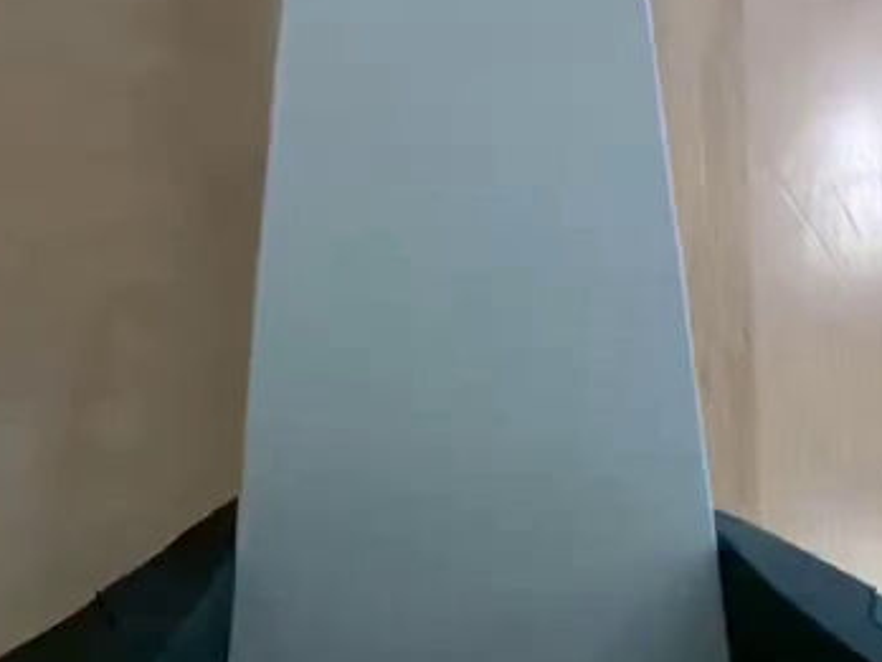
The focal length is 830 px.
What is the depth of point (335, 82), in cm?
9.9
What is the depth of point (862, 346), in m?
0.185
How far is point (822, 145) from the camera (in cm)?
19.6
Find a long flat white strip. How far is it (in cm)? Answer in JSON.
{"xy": [472, 323], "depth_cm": 8.6}
